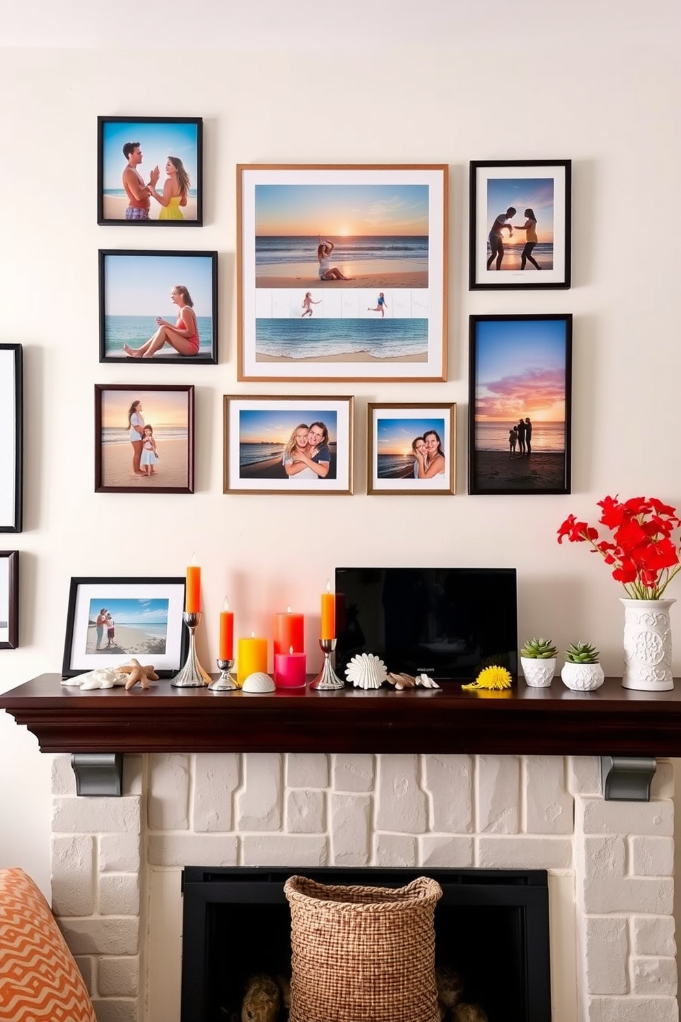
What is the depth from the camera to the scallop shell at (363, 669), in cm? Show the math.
Opposite edges: (344, 672), (387, 672)
Physical size parallel to the image plane ~ 9.6 cm
Size in the image = 387 - 344 = 43 px
Focal length ~ 810 px
Distance from the camera = focal length * physical size / size in the image = 810 * 9.6 / 43 = 180.8 cm
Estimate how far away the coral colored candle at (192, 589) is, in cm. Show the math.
Opposite edges: (192, 565), (193, 613)
Physical size parallel to the image plane ~ 11.0 cm
Size in the image = sqrt((193 - 192)**2 + (613 - 565)**2) = 48 px
Distance from the camera = focal length * physical size / size in the image = 810 * 11.0 / 48 = 185.6 cm
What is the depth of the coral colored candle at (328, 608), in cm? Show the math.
Opposite edges: (328, 584), (328, 640)
Physical size parallel to the image plane ~ 12.8 cm
Size in the image = 640 - 584 = 56 px
Distance from the camera = focal length * physical size / size in the image = 810 * 12.8 / 56 = 185.1 cm
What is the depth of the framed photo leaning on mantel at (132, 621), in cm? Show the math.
Opposite edges: (65, 631), (187, 631)
Physical size parallel to the image plane ~ 29.3 cm
Size in the image = 187 - 65 = 122 px
Distance from the camera = focal length * physical size / size in the image = 810 * 29.3 / 122 = 194.5 cm
